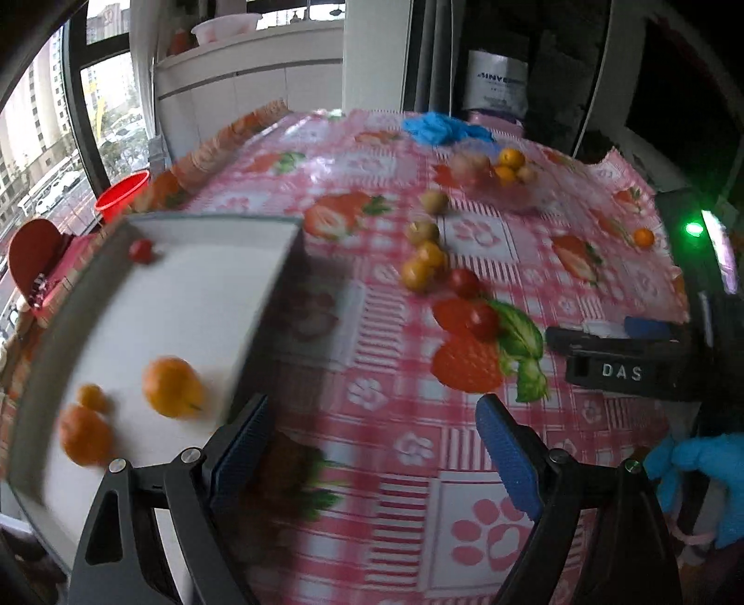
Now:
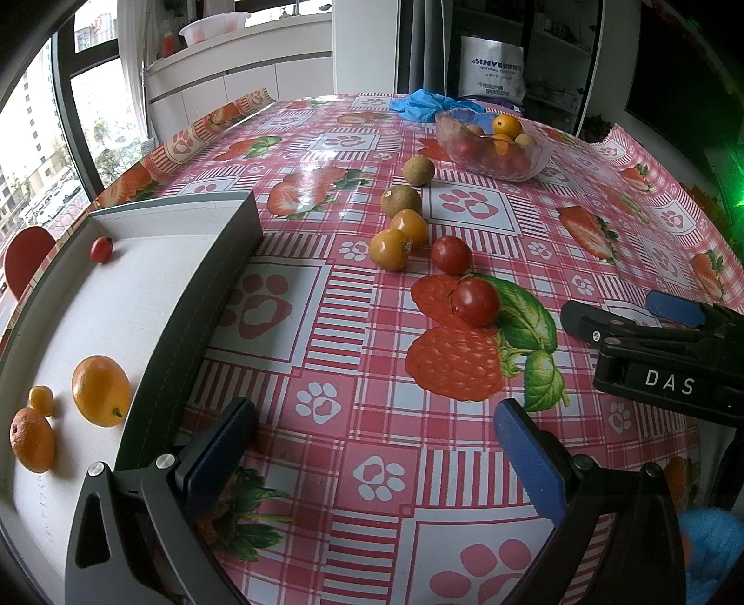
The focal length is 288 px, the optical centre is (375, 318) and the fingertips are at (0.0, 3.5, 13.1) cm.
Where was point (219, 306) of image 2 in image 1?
[275, 317]
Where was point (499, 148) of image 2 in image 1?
[504, 180]
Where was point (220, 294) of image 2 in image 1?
[275, 307]
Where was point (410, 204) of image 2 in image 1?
[430, 236]
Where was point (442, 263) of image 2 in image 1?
[456, 289]
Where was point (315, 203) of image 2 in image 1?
[348, 227]
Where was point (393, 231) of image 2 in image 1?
[419, 262]
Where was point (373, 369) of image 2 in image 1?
[406, 369]
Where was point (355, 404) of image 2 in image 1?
[394, 395]
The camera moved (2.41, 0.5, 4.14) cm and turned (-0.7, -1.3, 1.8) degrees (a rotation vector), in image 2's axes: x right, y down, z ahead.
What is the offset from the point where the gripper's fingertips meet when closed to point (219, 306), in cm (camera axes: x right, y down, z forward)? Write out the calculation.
Same point in image 1: (275, 317)
Lens distortion: too large to triangulate
Depth ≈ 13.7 cm
Right of the camera ≈ -8.3 cm
Down from the camera ≈ -0.6 cm
From the fingertips = (right, down, depth) - fingertips = (-8.3, -0.6, 13.7) - (0.0, 3.5, 13.1) = (-8.3, -4.1, 0.6) cm
Between the fingers? no
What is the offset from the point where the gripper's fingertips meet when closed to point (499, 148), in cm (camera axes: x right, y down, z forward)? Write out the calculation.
Same point in image 1: (504, 180)
Lens distortion: too large to triangulate
Depth ≈ 19.8 cm
Right of the camera ≈ 10.7 cm
Down from the camera ≈ -14.6 cm
From the fingertips = (right, down, depth) - fingertips = (10.7, -14.6, 19.8) - (0.0, 3.5, 13.1) = (10.7, -18.1, 6.7) cm
Between the fingers? no
